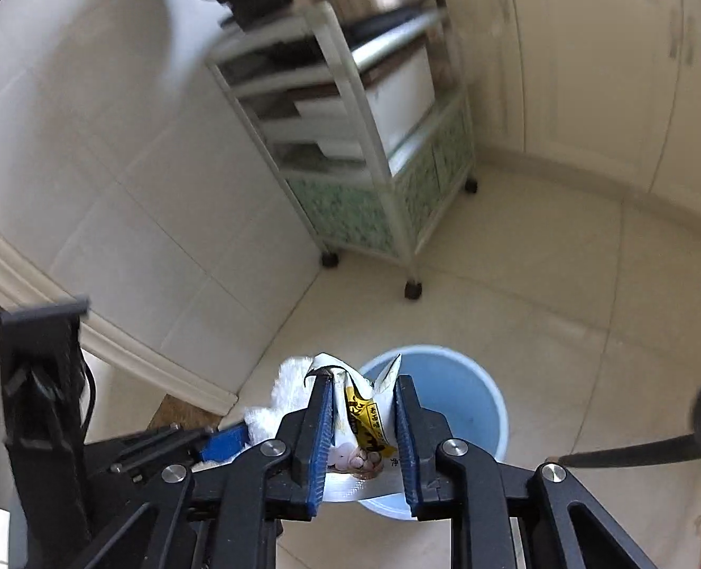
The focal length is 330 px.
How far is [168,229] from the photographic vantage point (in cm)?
56.9

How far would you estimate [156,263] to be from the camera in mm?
570

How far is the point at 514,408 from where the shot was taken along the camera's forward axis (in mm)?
596

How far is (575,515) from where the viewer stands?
0.152ft

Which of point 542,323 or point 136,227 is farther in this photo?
point 542,323

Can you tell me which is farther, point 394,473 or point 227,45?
point 227,45

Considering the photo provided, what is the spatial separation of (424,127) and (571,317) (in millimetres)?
555

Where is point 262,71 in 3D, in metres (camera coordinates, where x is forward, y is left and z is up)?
(0.446, 0.148, 0.358)

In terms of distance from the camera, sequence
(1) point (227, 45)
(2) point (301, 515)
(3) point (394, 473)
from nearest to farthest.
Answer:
(2) point (301, 515)
(3) point (394, 473)
(1) point (227, 45)

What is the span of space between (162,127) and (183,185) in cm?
12.8

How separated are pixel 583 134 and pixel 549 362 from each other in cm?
62.1

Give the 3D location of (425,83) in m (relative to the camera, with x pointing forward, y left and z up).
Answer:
(0.592, -0.157, 0.434)

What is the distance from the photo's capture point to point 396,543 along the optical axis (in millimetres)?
507

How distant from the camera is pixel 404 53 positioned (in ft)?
1.63

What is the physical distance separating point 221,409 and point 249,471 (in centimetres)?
86.9

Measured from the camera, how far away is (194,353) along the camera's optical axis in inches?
27.74

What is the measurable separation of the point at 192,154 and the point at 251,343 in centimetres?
51.4

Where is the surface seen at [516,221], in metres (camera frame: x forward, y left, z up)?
(0.842, -0.475, 0.187)

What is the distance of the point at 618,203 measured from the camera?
742 mm

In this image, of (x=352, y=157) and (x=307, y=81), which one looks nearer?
(x=307, y=81)

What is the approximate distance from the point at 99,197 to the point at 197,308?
341 mm

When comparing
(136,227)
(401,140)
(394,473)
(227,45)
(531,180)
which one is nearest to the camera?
(394,473)

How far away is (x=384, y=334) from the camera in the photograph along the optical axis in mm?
798
